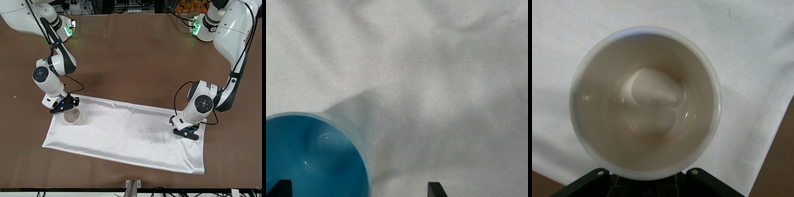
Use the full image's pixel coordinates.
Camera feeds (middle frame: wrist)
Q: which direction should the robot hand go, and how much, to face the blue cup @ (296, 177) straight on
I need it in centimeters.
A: 5.0 left, 0.3 up
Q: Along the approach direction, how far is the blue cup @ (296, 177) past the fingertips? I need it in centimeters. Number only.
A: 1.8
